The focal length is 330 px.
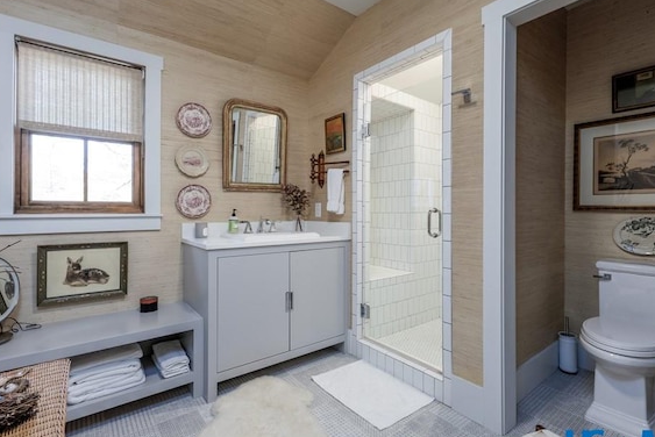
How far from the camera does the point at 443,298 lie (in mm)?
1973

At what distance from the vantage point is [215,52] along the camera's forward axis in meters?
2.62

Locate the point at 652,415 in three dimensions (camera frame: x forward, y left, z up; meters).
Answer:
(1.69, -1.73, -1.05)

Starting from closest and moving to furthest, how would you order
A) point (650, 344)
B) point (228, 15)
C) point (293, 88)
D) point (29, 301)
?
1. point (650, 344)
2. point (29, 301)
3. point (228, 15)
4. point (293, 88)

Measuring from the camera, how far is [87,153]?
7.35ft

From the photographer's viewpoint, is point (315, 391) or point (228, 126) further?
point (228, 126)

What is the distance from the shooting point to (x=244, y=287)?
2.16m

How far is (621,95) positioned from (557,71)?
1.44ft

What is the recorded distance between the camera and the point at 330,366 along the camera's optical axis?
2.47 m

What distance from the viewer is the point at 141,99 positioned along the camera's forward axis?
7.83ft

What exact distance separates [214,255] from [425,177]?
1.70 m

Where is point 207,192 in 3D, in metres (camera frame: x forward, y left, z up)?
(2.62, 0.95, 0.21)

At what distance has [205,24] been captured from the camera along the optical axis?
2411 mm

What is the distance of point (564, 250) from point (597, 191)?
491mm

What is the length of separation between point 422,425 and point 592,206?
1949 millimetres

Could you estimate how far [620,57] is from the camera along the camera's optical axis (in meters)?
2.19

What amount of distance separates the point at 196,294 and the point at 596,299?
2.86 metres

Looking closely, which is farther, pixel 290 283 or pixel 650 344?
pixel 290 283

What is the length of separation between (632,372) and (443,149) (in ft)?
5.04

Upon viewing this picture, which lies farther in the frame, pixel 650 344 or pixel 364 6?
pixel 364 6

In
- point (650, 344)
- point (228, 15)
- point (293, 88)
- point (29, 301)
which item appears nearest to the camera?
point (650, 344)

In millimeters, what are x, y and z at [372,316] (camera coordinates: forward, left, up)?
(2620, -370, -794)

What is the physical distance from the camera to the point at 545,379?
2.24m
